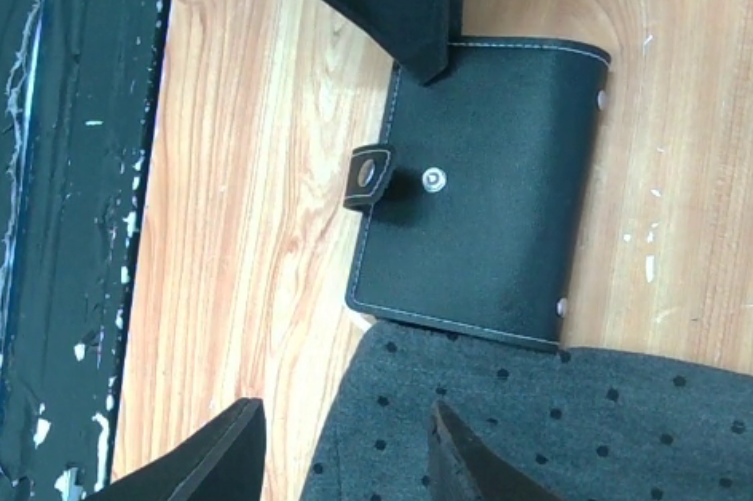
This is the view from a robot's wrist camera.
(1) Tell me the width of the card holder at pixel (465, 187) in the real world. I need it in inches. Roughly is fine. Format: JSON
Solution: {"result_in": 3}
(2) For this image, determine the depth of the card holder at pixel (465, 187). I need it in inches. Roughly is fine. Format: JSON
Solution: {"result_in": 9}
